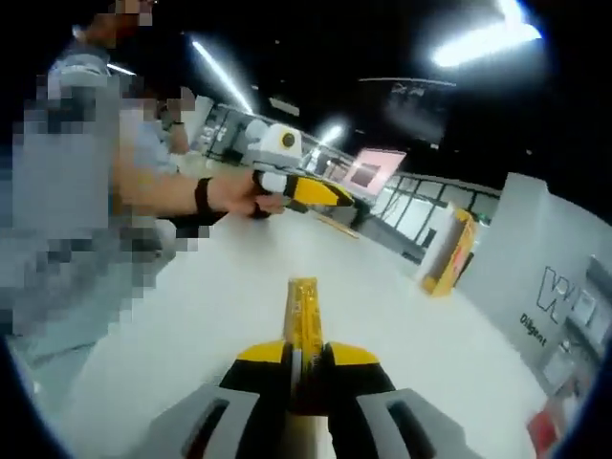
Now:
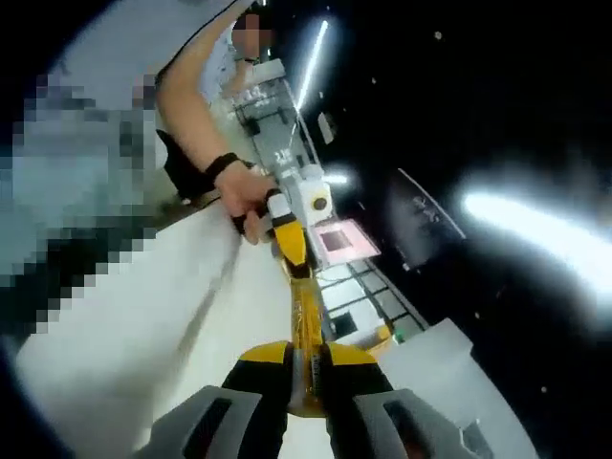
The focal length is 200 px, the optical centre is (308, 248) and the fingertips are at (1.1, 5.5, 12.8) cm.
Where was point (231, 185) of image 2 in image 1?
[222, 197]
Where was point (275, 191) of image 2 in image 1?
[259, 173]
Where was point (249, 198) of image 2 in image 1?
[243, 193]
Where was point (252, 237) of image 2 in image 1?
[278, 209]
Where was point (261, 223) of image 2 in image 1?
[276, 198]
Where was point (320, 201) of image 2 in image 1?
[287, 137]
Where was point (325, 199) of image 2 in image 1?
[290, 133]
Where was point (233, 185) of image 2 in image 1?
[223, 195]
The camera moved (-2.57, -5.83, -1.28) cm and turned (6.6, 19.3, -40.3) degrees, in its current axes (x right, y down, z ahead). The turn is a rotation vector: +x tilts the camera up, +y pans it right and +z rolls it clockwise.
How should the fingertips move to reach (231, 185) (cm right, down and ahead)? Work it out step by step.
In image 1: (222, 197)
Lens distortion: too large to triangulate
Estimated depth ≈ 28.5 cm
Right of the camera ≈ -12.0 cm
Down from the camera ≈ -9.9 cm
From the fingertips = (right, down, depth) - fingertips = (-12.0, -9.9, 28.5) - (1.1, 5.5, 12.8) = (-13.1, -15.4, 15.7) cm
Between the fingers? no
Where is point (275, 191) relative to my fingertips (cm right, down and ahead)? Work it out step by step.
In image 1: (259, 173)
Lens distortion: too large to triangulate
Estimated depth ≈ 27.0 cm
Right of the camera ≈ -4.6 cm
Down from the camera ≈ -8.0 cm
From the fingertips = (right, down, depth) - fingertips = (-4.6, -8.0, 27.0) - (1.1, 5.5, 12.8) = (-5.7, -13.5, 14.2) cm
Between the fingers? no
